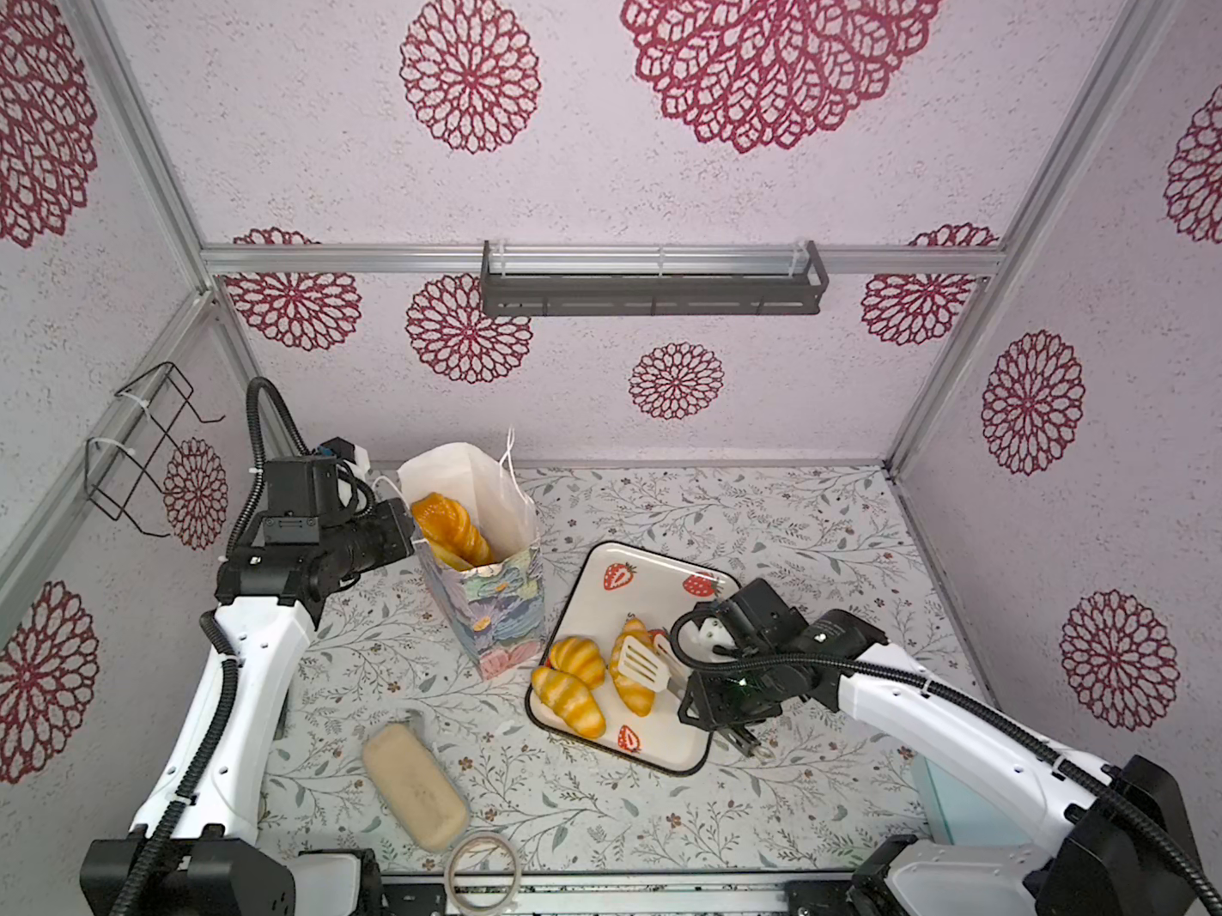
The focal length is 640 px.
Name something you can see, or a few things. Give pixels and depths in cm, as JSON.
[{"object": "croissant", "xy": [567, 694], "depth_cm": 89.1}, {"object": "clear tape roll", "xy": [463, 906], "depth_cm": 74.8}, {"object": "beige oval bread loaf", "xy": [406, 776], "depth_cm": 83.3}]
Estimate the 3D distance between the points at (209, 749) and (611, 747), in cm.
57.3
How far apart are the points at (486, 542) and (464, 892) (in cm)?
48.1
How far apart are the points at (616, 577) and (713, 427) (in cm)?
37.6
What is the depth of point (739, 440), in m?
1.265
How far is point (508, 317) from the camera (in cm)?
104.9
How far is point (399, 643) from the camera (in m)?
0.998
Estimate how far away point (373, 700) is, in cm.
94.1
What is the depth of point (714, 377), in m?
1.143
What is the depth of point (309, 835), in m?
0.824
